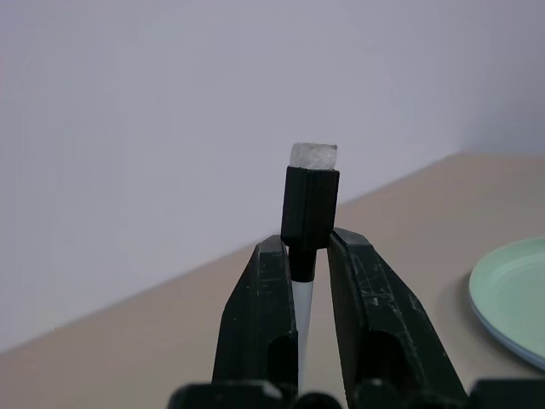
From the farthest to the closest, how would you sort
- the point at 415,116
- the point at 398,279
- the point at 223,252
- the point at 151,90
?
the point at 415,116, the point at 223,252, the point at 151,90, the point at 398,279

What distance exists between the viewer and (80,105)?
0.47m

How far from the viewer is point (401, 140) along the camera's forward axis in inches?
29.24

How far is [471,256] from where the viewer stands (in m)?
0.42

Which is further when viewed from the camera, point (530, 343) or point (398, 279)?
point (530, 343)

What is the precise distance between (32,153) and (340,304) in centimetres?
52.1

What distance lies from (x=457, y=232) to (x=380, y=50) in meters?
0.41

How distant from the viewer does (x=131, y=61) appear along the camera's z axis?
483 mm

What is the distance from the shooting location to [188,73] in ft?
1.71

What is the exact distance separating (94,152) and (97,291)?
0.22 m

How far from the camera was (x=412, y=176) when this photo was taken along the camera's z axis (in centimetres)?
75.0

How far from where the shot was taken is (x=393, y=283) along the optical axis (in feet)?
0.24

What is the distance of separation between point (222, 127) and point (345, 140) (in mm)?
259

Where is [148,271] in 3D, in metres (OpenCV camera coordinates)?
(-0.205, 0.104, 0.559)

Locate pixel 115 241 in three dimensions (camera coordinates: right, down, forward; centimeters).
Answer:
(-24.6, 5.1, 52.7)

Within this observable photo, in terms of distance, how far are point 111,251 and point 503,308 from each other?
1.711 ft

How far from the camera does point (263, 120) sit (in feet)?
1.94

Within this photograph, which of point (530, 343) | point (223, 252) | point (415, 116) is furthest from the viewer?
point (415, 116)

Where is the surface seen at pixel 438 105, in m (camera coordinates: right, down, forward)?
(0.389, -0.243, 0.771)

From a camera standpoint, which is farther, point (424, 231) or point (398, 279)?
point (424, 231)

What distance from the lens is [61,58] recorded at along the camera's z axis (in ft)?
1.47

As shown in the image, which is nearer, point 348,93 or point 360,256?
point 360,256

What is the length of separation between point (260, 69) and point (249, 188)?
20.7 centimetres
